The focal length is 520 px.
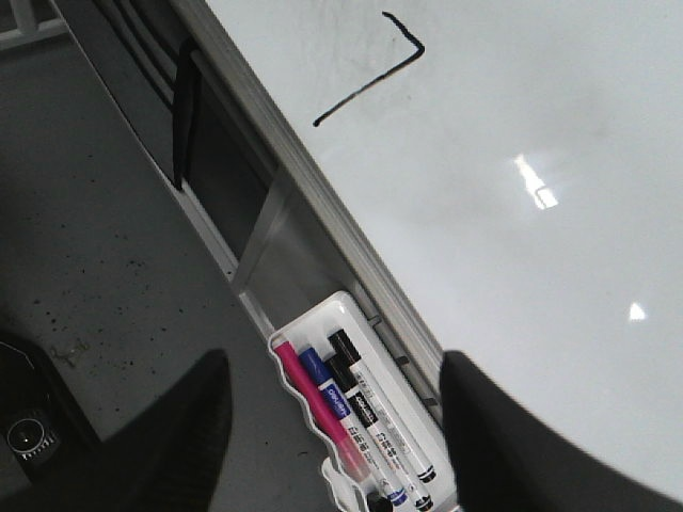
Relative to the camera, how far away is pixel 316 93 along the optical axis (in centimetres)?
31.7

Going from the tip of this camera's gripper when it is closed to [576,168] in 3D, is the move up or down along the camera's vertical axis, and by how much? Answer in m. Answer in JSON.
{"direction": "up", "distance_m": 0.070}

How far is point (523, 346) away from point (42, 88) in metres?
1.23

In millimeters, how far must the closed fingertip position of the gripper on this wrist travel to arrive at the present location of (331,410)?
328

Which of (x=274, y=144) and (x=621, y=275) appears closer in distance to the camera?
(x=621, y=275)

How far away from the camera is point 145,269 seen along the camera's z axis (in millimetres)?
1081

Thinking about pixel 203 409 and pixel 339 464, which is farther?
pixel 339 464

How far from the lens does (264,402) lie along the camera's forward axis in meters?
1.06

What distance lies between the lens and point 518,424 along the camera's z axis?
0.08 metres

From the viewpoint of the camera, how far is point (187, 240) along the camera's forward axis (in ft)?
3.69

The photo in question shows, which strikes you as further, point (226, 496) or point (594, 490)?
point (226, 496)

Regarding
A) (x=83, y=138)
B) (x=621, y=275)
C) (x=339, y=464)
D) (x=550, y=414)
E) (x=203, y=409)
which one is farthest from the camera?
(x=83, y=138)

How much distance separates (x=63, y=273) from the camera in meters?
1.03

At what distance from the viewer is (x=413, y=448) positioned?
0.43 metres

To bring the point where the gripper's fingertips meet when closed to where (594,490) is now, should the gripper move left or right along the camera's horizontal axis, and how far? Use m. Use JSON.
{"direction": "right", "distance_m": 0.030}

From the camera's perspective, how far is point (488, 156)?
0.28 metres

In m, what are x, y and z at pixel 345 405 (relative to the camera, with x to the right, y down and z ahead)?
(0.000, 0.132, 0.429)

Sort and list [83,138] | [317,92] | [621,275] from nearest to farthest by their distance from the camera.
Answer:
[621,275] < [317,92] < [83,138]

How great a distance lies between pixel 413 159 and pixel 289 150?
0.264 ft

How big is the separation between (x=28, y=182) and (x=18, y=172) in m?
0.03

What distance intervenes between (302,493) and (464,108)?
941 millimetres

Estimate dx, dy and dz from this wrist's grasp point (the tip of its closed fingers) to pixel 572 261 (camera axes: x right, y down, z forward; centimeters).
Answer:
(11.6, -2.3, 15.3)

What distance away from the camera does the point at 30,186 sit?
1079mm

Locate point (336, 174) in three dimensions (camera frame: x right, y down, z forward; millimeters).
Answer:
(-6, -43, 319)

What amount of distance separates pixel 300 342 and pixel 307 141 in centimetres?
19.2

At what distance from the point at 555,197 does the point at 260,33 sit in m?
0.20

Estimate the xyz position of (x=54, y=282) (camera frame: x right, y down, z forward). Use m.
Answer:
(-0.563, 0.072, 1.020)
